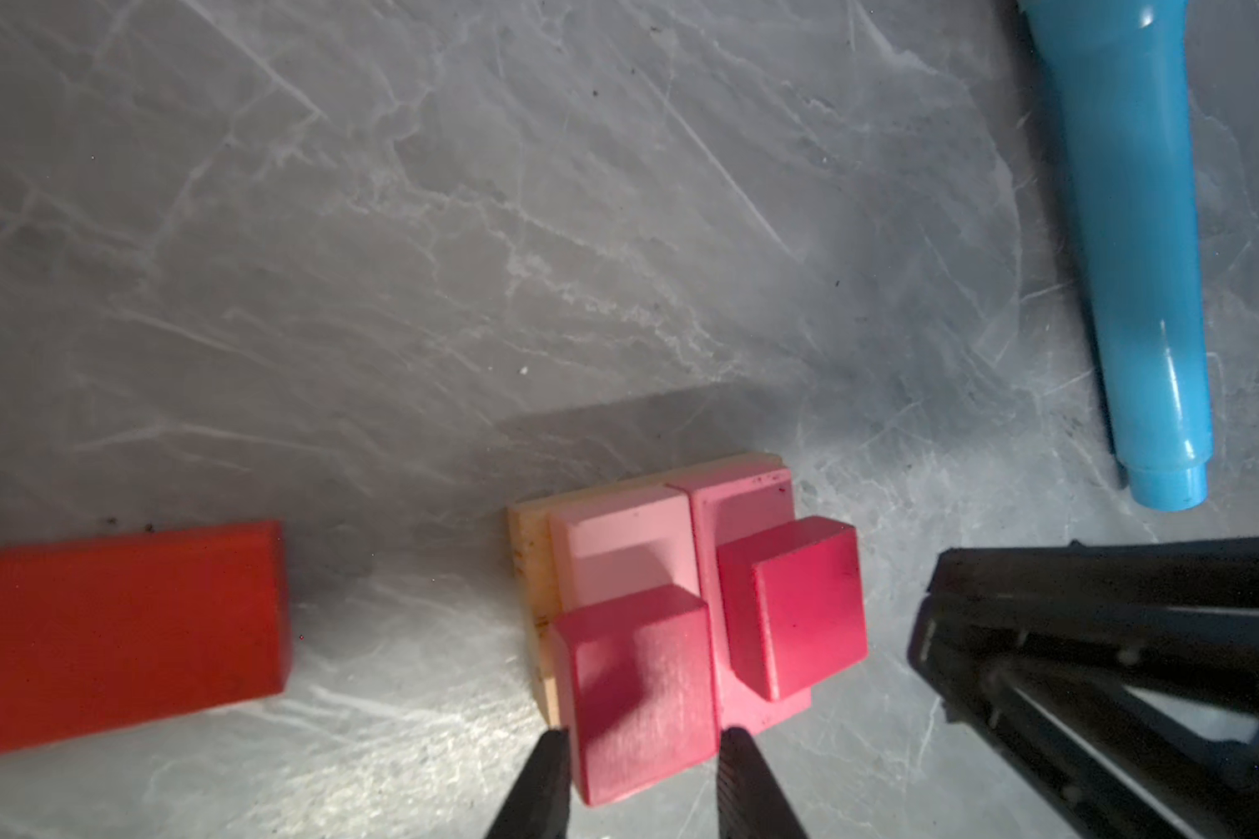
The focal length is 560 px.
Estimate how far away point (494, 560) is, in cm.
13.9
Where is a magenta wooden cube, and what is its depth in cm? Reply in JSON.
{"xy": [635, 675], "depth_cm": 10.7}
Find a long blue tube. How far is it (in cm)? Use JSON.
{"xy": [1102, 1], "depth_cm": 18.3}
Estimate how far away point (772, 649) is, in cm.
12.1
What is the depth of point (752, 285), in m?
0.167
